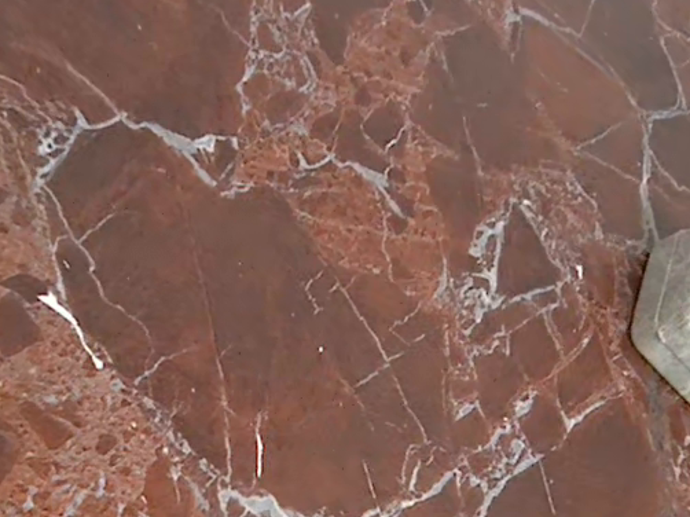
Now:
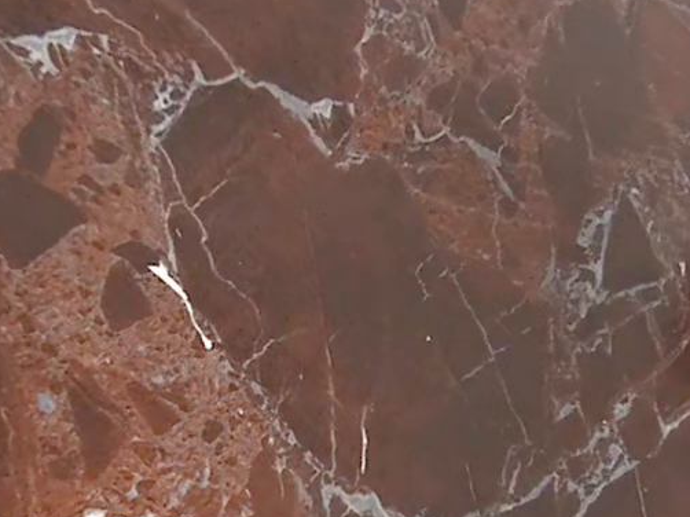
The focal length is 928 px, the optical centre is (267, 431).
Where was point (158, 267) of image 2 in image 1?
[47, 296]
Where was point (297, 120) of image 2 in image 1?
[181, 155]
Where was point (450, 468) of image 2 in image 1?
[347, 468]
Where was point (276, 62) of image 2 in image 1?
[158, 104]
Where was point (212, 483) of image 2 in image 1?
[107, 492]
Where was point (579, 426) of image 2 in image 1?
[479, 424]
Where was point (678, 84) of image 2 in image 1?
[567, 101]
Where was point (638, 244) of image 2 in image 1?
[532, 251]
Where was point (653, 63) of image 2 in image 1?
[540, 83]
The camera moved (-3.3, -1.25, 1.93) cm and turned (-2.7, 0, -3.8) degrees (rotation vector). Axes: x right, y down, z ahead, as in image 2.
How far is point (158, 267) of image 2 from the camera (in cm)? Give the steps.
In image 1: (47, 296)
Lens distortion: small, but non-square pixels can throw off triangulation
Depth ≈ 25.9 cm
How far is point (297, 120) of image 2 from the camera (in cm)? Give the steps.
In image 1: (181, 155)
Lens distortion: small, but non-square pixels can throw off triangulation
Depth ≈ 29.7 cm
